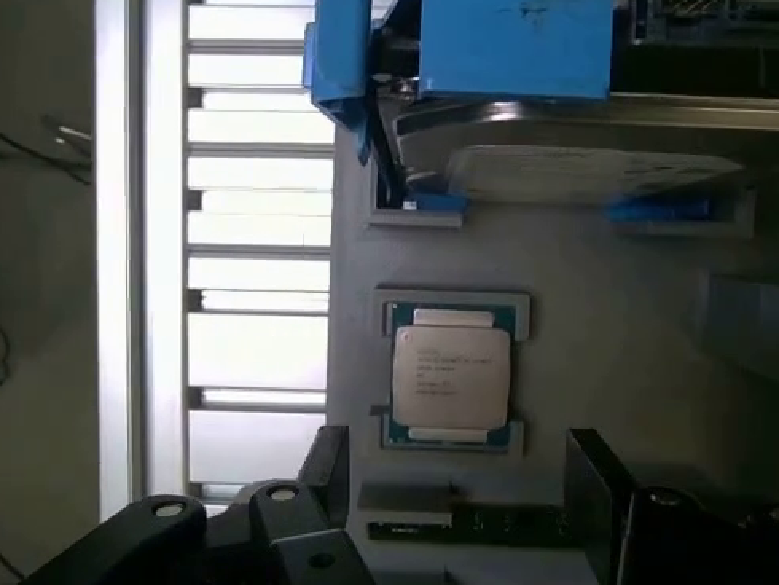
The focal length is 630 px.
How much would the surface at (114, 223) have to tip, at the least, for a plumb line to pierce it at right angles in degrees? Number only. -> 0
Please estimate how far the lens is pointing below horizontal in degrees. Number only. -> 85
